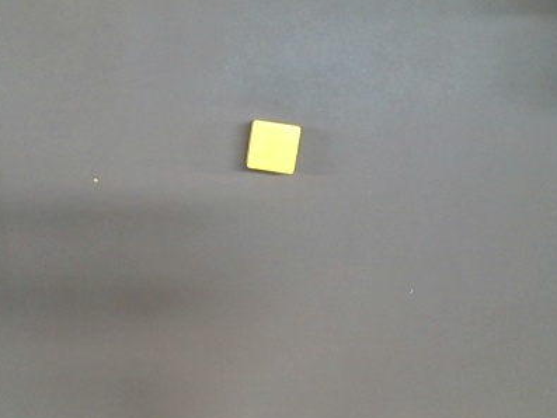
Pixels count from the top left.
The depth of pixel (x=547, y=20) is 61.7 centimeters.
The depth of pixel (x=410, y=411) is 67.9 centimeters.
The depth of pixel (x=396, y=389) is 67.3 centimeters.
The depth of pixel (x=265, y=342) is 65.2 centimeters.
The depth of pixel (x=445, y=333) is 66.5 centimeters.
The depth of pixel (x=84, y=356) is 64.0 centimeters.
